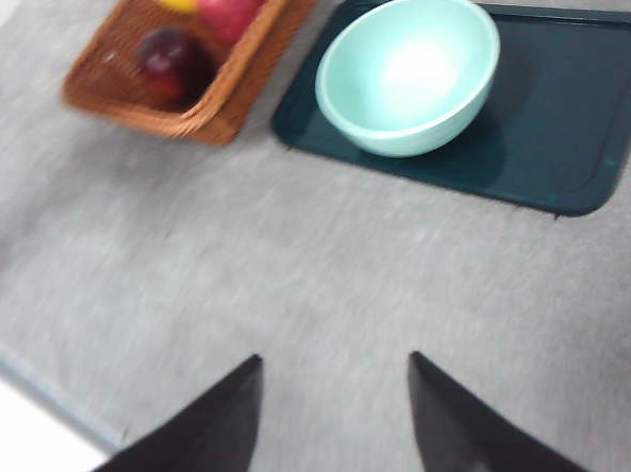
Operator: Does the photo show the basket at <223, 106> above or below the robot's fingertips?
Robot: In the photo, the basket at <223, 106> is above the robot's fingertips.
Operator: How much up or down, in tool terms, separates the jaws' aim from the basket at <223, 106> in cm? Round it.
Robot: Just 4 cm up.
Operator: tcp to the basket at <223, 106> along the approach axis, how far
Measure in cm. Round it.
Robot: That'd be 30 cm.
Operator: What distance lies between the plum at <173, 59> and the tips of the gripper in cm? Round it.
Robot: I'd put it at 38 cm.
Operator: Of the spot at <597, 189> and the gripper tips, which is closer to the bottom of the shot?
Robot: The gripper tips are nearer the bottom of the shot than the spot at <597, 189>.
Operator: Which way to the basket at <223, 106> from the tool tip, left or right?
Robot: left
